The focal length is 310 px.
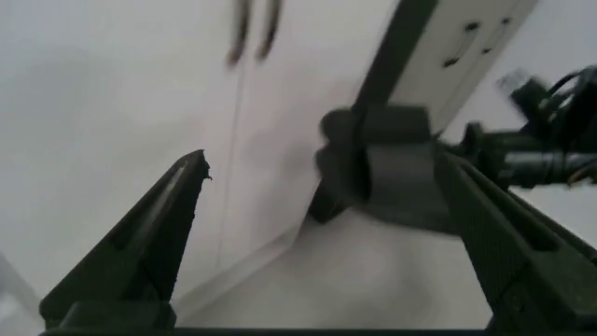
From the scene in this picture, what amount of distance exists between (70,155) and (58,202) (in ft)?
0.116

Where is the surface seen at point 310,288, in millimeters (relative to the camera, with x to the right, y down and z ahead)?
(34, 300, 783)

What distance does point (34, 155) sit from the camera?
0.577ft

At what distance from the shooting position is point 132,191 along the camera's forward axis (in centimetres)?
24.5

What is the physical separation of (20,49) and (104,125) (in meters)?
0.059

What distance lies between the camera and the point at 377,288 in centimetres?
83.0

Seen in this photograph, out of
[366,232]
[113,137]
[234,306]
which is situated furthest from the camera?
[366,232]

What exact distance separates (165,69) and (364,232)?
0.862 meters

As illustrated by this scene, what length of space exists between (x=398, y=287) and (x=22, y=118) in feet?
2.912

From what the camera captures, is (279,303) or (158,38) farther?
(279,303)

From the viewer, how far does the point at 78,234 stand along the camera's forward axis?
0.226 meters

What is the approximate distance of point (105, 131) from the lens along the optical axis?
20.1 cm

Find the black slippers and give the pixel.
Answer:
(382, 160)

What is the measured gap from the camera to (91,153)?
20.1cm

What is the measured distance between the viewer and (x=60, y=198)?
0.201m

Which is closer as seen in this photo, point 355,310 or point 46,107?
point 46,107

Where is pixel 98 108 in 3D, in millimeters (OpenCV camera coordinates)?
(-125, -40, 190)

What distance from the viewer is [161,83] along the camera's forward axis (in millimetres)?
215
